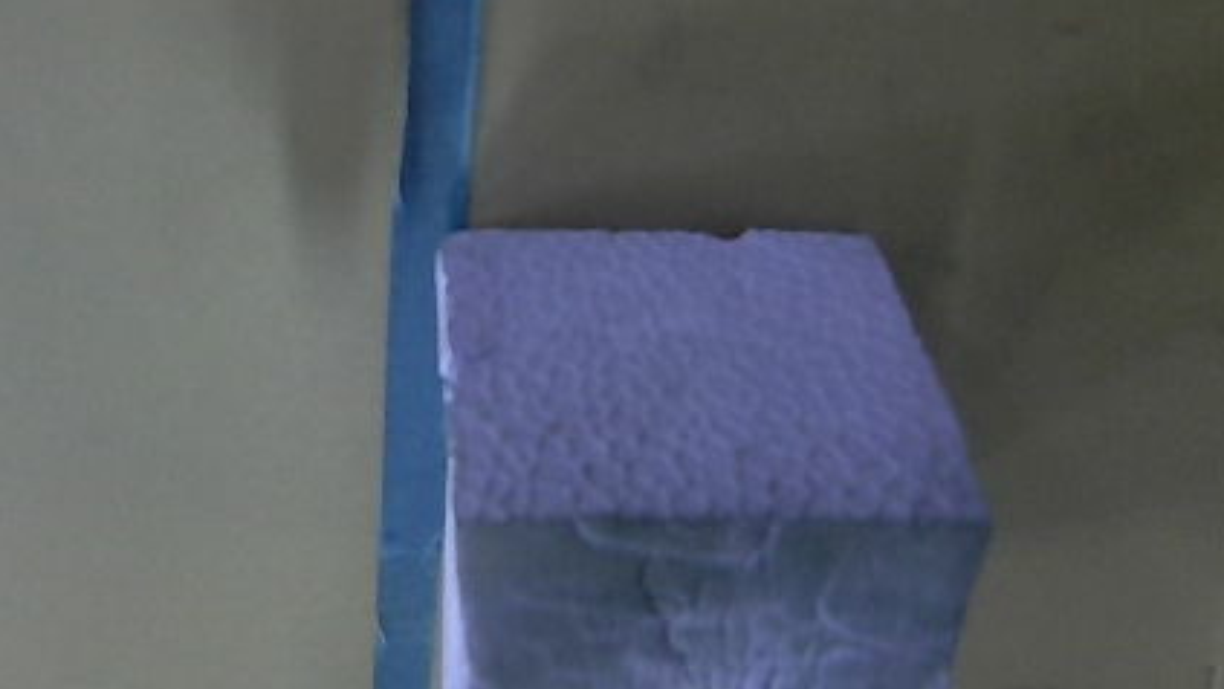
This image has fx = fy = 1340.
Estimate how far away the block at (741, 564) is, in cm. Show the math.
Actual span ≈ 5.5 cm
Edges: (448, 566), (980, 563)
Span in pixels = √((980 − 448)² + (566 − 563)²) = 532 px
Distance = focal length × actual span / span in pixels = 1340 × 5.5 / 532 = 13.9 cm
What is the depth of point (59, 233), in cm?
18.7
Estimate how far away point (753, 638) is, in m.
0.143
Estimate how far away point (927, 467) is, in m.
0.141
